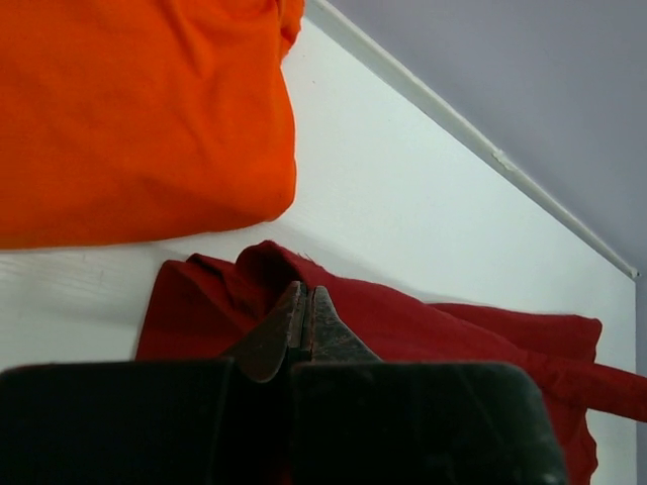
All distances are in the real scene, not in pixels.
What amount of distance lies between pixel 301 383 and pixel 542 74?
454mm

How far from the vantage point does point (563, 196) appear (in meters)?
0.599

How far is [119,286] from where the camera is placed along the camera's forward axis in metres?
0.230

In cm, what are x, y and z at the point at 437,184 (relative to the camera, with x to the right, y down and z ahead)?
(11.8, -6.8, 42.1)

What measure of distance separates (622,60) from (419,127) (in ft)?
0.608

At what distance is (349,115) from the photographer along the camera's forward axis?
352 millimetres

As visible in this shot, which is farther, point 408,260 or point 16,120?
point 408,260

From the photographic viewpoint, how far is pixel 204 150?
20.9 cm

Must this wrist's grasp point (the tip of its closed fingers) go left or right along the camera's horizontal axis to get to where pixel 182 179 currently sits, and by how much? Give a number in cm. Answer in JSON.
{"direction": "left", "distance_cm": 6.9}

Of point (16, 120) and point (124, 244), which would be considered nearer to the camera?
point (16, 120)

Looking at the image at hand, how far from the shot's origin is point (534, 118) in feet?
1.486

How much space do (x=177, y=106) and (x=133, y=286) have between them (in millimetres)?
108

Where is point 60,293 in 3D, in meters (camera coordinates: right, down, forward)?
(-0.144, 0.024, 0.211)

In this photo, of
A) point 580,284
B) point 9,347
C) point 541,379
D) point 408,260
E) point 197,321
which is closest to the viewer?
point 9,347

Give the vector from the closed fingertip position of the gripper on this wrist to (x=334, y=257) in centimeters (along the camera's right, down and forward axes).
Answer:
(1.2, -0.9, 17.8)

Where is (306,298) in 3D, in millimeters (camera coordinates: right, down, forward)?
(-6, 16, 126)

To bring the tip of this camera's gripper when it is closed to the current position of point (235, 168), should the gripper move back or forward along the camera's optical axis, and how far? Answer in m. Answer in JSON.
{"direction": "forward", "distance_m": 0.071}

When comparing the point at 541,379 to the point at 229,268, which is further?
the point at 541,379

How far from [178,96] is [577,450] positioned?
2.142 ft

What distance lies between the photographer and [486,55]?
1.254 ft

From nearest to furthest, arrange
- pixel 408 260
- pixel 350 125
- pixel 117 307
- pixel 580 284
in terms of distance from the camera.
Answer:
1. pixel 117 307
2. pixel 350 125
3. pixel 408 260
4. pixel 580 284

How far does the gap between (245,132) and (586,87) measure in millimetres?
364

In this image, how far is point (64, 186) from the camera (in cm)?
17.7

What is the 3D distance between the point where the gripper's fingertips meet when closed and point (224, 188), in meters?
0.100

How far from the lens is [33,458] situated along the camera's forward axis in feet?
0.098

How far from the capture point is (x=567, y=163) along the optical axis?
0.523m

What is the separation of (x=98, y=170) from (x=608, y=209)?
693 mm
